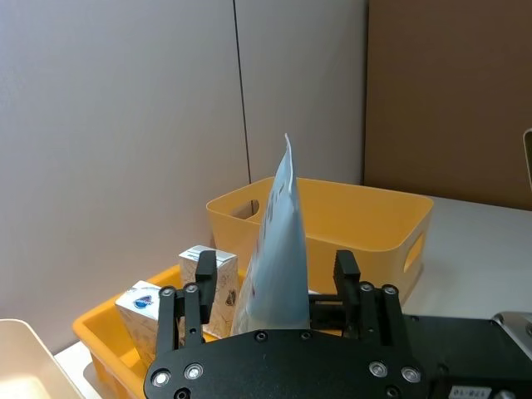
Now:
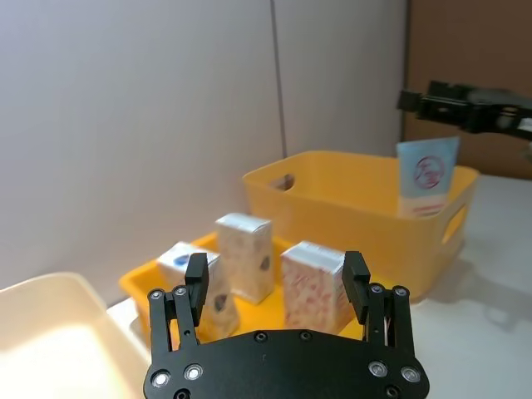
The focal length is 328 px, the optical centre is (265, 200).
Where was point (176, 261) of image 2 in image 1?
[137, 303]
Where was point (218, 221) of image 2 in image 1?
[181, 255]
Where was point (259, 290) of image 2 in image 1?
[225, 325]
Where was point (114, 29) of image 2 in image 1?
[70, 57]
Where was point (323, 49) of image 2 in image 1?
[285, 79]
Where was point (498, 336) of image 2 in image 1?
hidden
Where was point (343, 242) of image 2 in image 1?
[309, 272]
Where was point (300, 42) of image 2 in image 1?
[263, 73]
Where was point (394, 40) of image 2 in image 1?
[351, 71]
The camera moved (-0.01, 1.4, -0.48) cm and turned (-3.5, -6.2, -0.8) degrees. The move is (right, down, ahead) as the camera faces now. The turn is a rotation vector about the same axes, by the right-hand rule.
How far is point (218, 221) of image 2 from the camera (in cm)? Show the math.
Same point in image 1: (181, 255)
Lens distortion: small
With the camera's turn undone = (181, 255) rotated by (3.5, 6.2, 0.8) degrees = (218, 233)
Shift in y = 233 − 221 = 12 px
Pixels from centre = 233 − 200 = 33 px
Depth = (focal length × move down − pixels from centre × move ahead) ÷ shift = (328 × 1.4 − 33 × (-0.48)) ÷ 12 = (459.2 − (-15.84)) ÷ 12 = 475.04 ÷ 12 = 39.6 cm
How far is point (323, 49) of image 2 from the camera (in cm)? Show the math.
Same point in image 1: (285, 79)
Lens distortion: small
With the camera's turn undone = (285, 79) rotated by (3.5, 6.2, 0.8) degrees = (324, 54)
Shift in y = 54 − 49 = 5 px, too small to triangulate
Estimated depth ≈ 61.1 cm
